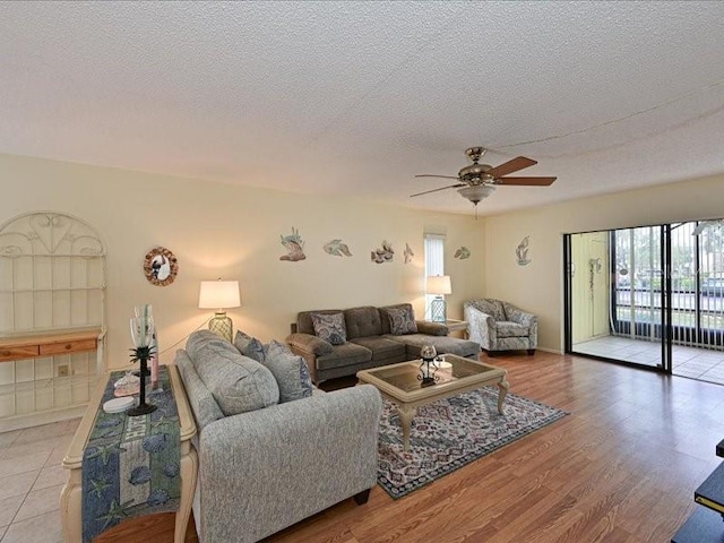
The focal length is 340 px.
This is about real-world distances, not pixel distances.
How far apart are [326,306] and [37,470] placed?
10.4 feet

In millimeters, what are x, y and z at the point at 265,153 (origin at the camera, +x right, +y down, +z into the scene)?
(-886, -1083, 3082)

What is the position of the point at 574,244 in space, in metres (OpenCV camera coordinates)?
(3.60, -0.45, 5.72)

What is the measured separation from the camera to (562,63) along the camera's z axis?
178cm

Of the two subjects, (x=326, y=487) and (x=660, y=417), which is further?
(x=660, y=417)

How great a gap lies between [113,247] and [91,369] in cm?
125

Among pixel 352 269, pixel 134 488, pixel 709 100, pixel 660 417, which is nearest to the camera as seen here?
pixel 134 488

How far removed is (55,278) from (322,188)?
293cm

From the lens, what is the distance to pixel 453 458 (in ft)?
8.19

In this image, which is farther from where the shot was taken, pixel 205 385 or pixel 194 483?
pixel 205 385

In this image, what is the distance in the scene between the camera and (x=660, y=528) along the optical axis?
1823 mm

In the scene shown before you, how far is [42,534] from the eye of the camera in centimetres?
182

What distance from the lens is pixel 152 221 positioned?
3.69m

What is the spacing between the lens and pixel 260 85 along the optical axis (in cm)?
196

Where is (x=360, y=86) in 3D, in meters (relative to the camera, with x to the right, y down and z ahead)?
(-0.01, -1.09, 1.98)

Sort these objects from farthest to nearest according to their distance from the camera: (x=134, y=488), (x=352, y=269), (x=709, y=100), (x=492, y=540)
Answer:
(x=352, y=269)
(x=709, y=100)
(x=492, y=540)
(x=134, y=488)

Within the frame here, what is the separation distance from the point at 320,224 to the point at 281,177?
3.62 feet

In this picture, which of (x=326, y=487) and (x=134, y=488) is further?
(x=326, y=487)

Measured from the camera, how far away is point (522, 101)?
2.16 m

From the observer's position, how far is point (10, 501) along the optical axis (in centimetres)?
207

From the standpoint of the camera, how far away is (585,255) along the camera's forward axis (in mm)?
6008

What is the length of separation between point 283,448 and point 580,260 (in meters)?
6.14

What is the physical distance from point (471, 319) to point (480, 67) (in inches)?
182
